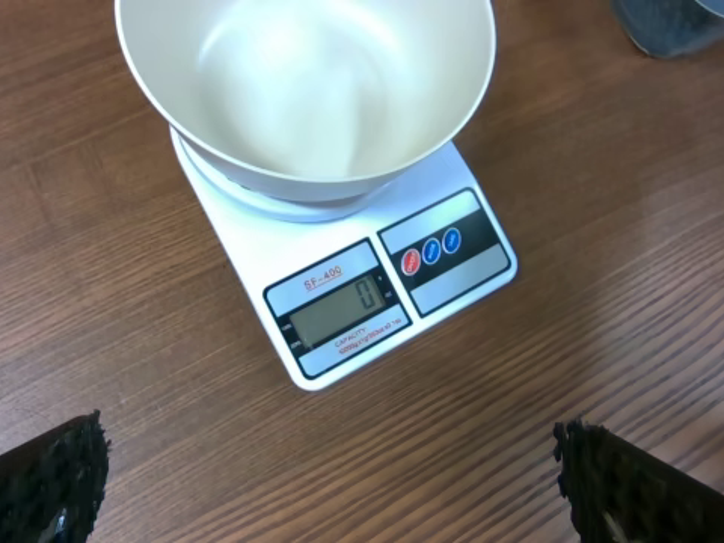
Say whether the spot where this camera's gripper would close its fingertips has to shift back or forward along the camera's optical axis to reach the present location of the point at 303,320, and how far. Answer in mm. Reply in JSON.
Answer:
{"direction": "forward", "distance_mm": 168}

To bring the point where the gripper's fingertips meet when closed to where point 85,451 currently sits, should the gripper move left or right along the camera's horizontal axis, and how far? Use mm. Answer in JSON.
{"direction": "left", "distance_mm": 46}

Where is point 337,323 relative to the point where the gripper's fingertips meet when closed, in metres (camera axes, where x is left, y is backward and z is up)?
(0.009, -0.172, 0.006)

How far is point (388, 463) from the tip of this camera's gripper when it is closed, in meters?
0.194

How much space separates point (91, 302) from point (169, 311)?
4.3cm

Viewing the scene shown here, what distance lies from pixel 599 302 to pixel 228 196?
24.1cm

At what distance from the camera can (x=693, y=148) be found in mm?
365

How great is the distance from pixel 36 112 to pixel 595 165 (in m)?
0.363

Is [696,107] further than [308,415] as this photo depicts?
Yes

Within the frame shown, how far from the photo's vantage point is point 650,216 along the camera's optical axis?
0.344m

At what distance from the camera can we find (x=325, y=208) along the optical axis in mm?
263

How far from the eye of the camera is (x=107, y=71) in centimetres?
29.8

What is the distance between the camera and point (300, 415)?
27.1 centimetres

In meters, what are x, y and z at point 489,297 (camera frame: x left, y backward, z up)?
(-0.079, -0.307, -0.016)

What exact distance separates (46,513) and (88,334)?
20.8 cm

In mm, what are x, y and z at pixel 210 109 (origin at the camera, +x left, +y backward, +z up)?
(80, -255, 86)

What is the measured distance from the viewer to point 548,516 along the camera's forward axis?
0.283m

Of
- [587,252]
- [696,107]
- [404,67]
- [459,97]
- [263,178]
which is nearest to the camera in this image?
[263,178]

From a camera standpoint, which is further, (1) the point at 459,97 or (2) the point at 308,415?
(2) the point at 308,415

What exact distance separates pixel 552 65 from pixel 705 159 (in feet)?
0.431

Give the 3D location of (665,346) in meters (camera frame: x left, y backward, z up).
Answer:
(-0.197, -0.322, -0.048)

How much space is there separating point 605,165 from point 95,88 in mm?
341

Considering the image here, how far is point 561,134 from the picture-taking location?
0.347 meters

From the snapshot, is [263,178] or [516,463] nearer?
[263,178]

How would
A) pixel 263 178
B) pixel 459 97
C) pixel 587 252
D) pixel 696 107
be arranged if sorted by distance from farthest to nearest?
pixel 696 107 → pixel 587 252 → pixel 459 97 → pixel 263 178

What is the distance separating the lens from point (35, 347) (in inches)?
9.99

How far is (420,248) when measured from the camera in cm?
28.4
